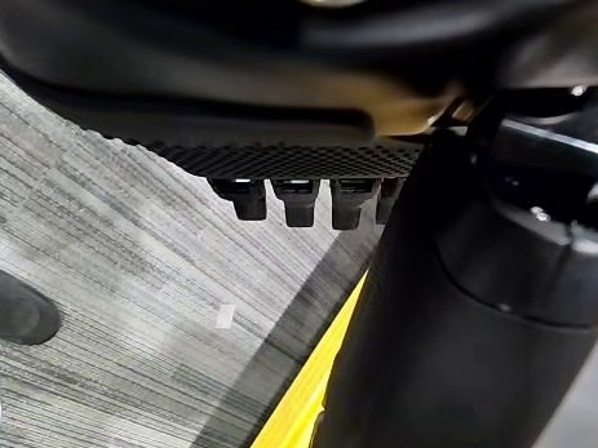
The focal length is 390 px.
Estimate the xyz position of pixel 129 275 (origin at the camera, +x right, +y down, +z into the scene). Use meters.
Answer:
(-0.228, 0.070, 0.540)

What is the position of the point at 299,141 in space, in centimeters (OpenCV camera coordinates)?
(0.0, -1.4, 6.7)

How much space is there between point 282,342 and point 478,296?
661 millimetres

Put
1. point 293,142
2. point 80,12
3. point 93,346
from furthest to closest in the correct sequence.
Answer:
point 93,346, point 293,142, point 80,12

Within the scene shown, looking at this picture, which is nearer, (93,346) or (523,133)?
(523,133)

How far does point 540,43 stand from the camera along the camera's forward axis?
4.5 centimetres

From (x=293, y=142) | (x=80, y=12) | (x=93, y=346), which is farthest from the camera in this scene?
(x=93, y=346)

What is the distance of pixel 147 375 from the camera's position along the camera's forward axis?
1.851 ft

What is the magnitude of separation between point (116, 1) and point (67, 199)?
520 millimetres

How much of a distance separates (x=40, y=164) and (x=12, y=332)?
0.648 ft

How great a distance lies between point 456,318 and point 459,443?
0.030 m

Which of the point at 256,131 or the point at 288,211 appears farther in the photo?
the point at 288,211

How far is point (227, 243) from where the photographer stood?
61.2cm

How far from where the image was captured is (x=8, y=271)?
471mm

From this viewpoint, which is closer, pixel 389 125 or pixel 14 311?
pixel 389 125

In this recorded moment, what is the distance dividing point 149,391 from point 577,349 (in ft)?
2.013

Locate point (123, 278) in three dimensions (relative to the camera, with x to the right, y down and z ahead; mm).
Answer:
(-235, 73, 537)

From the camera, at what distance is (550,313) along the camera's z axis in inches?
2.30

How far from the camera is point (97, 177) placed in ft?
1.676

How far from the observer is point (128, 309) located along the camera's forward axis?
0.543 meters

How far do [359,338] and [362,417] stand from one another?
0.017 meters

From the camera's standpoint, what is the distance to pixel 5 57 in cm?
5.3

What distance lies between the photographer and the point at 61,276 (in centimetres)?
49.8
